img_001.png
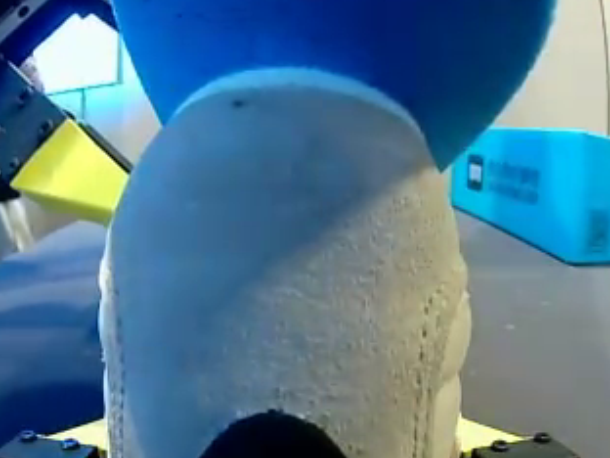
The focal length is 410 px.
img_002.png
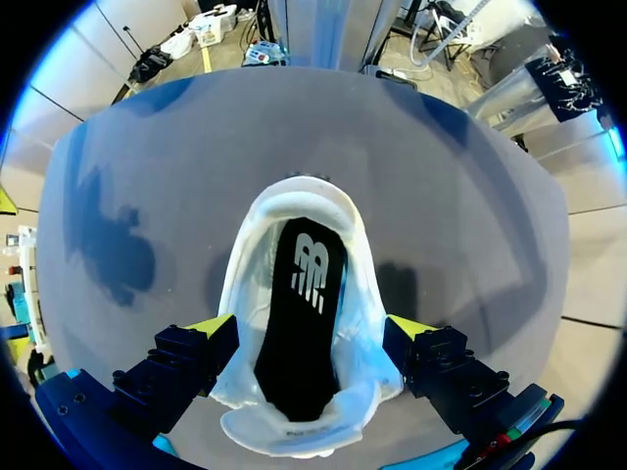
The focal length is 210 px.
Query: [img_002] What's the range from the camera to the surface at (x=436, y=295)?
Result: 203 millimetres.
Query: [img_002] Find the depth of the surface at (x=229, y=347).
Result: 90 millimetres.
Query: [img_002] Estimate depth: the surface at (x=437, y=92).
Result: 1065 millimetres.
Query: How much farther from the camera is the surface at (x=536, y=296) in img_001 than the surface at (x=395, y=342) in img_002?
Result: 209 millimetres.
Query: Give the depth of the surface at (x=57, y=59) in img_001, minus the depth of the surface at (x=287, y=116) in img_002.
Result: 1448 millimetres.
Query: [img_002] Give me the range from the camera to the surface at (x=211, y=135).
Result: 203 millimetres.
